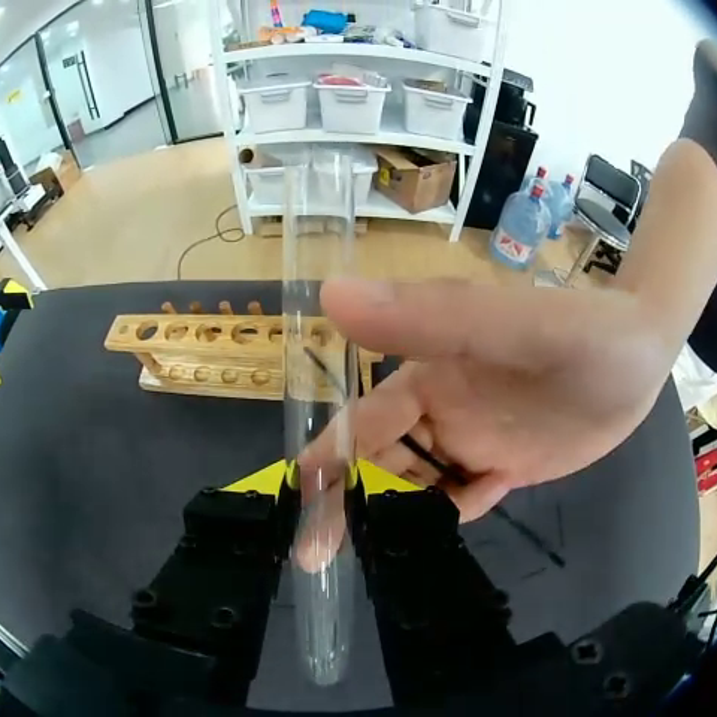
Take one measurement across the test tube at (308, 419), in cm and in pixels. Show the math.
Real size ≈ 2.0 cm
Opposite edges: (285, 420), (350, 419)
Size in pixels = √((350 − 285)² + (420 − 419)²) = 65 px
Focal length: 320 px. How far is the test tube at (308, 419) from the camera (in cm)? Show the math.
Distance = focal length × real size ÷ size in pixels = 320 × 2.0 ÷ 65 = 9.8 cm
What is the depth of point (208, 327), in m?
0.24
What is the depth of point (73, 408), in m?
0.28
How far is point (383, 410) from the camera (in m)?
0.13
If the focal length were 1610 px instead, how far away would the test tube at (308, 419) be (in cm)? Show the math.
Distance = focal length × real size ÷ size in pixels = 1610 × 2.0 ÷ 65 = 49.5 cm
